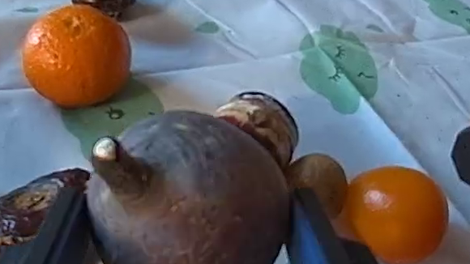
> Is the tangerine at [76, 55] more than 0.07 metres in width?
no
> What's the range from the camera to the tangerine at [76, 55] in metres? Answer in a sentence.
The tangerine at [76, 55] lies at roughly 0.194 metres from the camera.
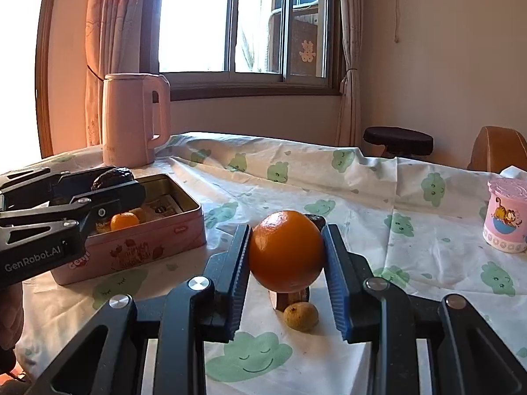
> What's the range from the camera to the pink cartoon mug at [512, 220] in metres? Answer in a sentence.
The pink cartoon mug at [512, 220] lies at roughly 0.259 metres from the camera.
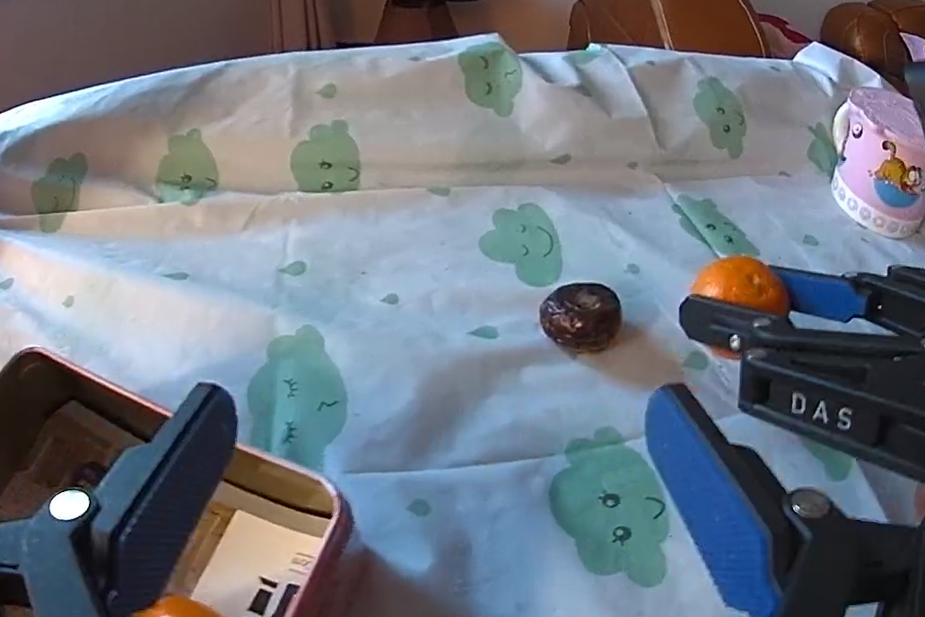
> What's the range from the camera to the dark wrinkled fruit in metres? Answer in a sentence.
The dark wrinkled fruit lies at roughly 0.228 metres from the camera.
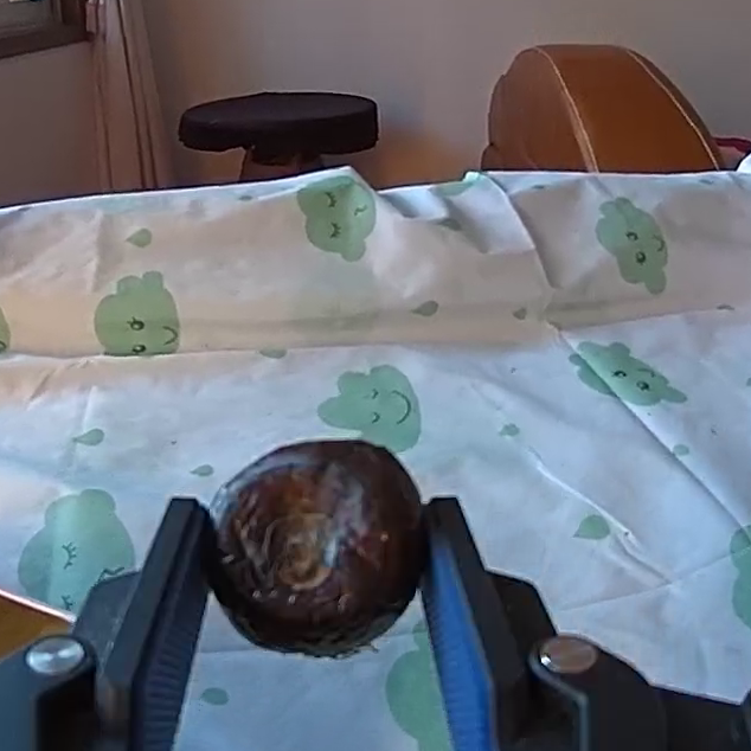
> What's the range from the camera to the round dark-brown fruit at [322, 527] in metres? Answer in a sentence.
The round dark-brown fruit at [322, 527] lies at roughly 0.108 metres from the camera.
